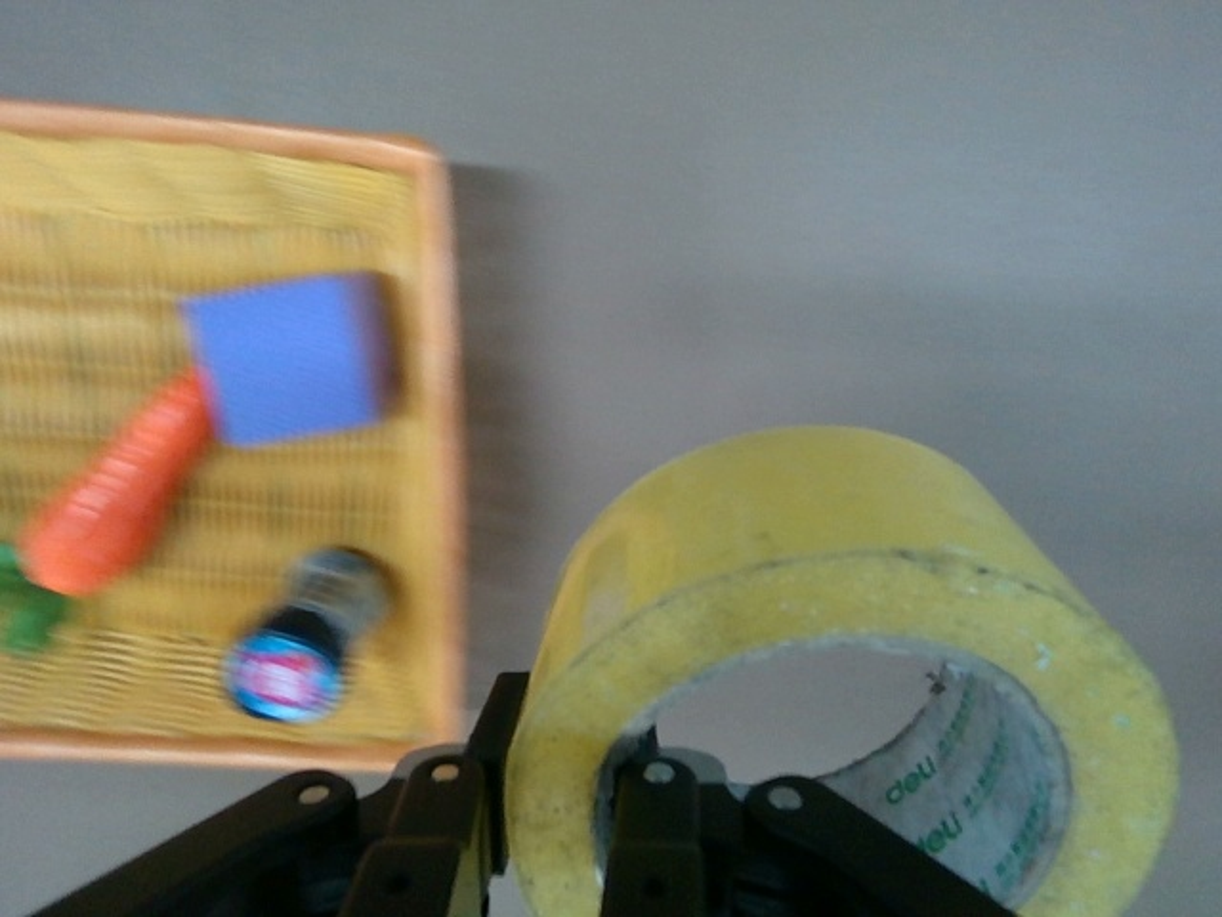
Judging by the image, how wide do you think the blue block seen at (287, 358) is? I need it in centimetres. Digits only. 7.2
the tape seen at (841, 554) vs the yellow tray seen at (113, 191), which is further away yellow tray
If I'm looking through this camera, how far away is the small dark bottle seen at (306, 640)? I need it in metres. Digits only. 0.307
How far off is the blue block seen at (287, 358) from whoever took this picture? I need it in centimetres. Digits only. 29.2
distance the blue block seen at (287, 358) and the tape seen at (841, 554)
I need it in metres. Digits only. 0.256
